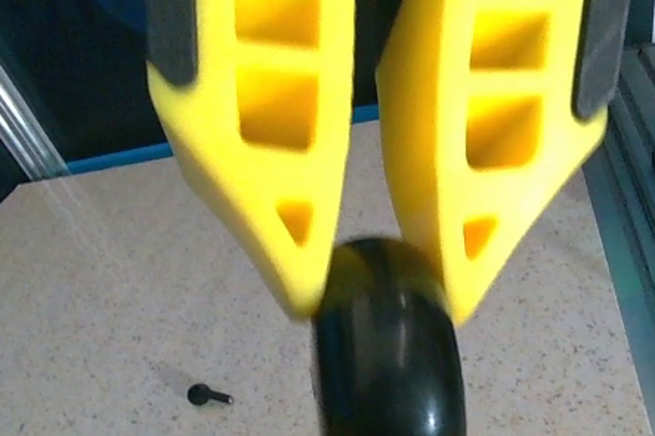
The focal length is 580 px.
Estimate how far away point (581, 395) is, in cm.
31.7
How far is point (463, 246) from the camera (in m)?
0.081
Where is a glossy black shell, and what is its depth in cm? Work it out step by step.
Location: (389, 379)
Endpoints: (318, 403), (462, 385)
Span in the image = √((462 - 318)² + (403 - 385)²) = 145 px
Actual span ≈ 1.9 cm
Distance = focal length × actual span / span in the image = 580 × 1.9 / 145 = 7.6 cm
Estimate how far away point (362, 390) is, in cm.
7.2
